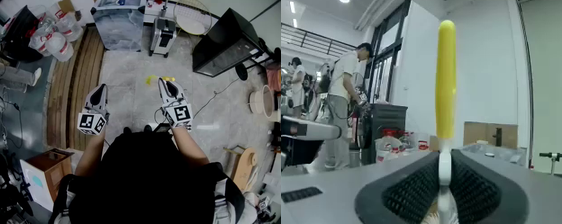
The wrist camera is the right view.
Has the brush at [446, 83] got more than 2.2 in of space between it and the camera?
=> Yes
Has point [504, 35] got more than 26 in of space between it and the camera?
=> Yes
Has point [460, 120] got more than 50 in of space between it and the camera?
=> Yes
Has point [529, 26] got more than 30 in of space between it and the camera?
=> Yes
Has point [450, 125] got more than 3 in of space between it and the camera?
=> Yes
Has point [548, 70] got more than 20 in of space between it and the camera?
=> Yes
